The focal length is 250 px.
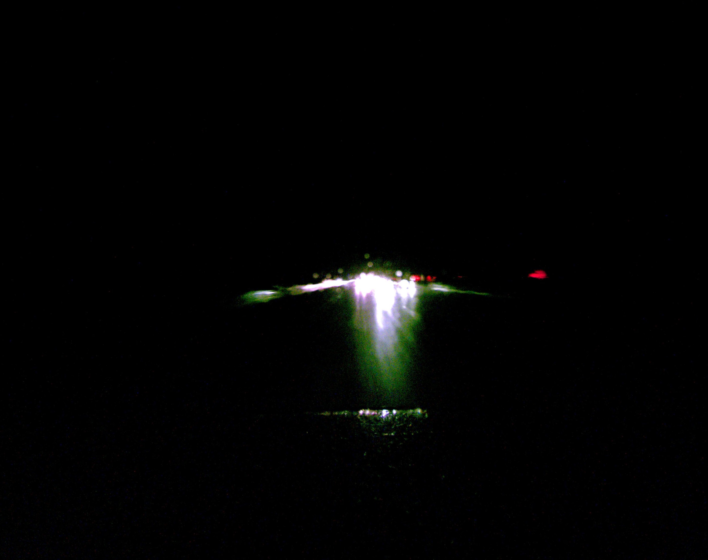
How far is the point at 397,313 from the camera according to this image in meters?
12.0

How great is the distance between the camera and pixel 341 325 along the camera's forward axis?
30.5 feet

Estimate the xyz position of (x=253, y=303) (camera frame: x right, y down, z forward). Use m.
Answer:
(-5.30, 1.07, 13.00)

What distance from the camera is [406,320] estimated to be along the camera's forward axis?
9.87 m

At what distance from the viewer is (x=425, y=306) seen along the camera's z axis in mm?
13876

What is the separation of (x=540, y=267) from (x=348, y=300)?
52546 mm

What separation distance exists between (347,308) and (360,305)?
3.58ft

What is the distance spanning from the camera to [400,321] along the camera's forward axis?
31.7 ft

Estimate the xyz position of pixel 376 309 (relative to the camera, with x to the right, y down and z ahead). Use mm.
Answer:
(1111, 1444, 13304)

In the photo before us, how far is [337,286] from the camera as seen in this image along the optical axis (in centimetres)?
5170

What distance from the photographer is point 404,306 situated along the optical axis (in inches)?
576

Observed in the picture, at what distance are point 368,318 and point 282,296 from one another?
947 cm

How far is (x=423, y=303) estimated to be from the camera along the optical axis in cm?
1571

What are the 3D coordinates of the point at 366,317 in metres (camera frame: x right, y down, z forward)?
(0.50, 1.51, 10.71)

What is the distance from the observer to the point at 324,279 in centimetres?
4639

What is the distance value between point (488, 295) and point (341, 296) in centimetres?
1291
